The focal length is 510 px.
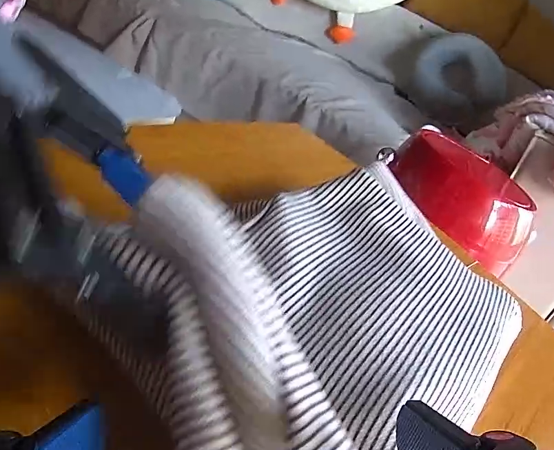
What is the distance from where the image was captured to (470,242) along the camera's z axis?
713 mm

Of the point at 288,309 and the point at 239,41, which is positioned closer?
the point at 288,309

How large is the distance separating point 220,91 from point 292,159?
86.2 cm

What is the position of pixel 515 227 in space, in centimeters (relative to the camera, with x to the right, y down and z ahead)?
(35.5, -0.3, 71.0)

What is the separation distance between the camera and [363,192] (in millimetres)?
353

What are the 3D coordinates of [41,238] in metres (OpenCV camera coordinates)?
(-0.067, 0.003, 0.137)

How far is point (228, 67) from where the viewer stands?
1.296 meters

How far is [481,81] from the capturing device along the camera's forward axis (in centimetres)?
142.8

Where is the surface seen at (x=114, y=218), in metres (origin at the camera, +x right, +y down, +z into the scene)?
(-0.102, -0.006, 0.313)

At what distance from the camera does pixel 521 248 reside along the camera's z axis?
74.3cm

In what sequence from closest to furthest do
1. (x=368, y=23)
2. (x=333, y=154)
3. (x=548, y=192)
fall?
(x=333, y=154) < (x=548, y=192) < (x=368, y=23)

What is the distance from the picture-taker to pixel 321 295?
27.0 cm

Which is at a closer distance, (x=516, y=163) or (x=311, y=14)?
(x=516, y=163)

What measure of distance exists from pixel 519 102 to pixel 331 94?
17.53 inches

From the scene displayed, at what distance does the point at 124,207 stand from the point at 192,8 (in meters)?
1.429

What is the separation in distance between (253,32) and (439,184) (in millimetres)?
992

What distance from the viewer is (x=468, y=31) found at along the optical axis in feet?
5.286

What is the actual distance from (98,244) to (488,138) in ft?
3.466

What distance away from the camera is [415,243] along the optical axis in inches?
13.16

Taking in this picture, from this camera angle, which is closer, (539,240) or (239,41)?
(539,240)

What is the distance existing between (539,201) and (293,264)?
2.627 feet

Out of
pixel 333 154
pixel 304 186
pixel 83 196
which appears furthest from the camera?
pixel 333 154

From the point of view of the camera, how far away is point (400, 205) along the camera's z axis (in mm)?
357
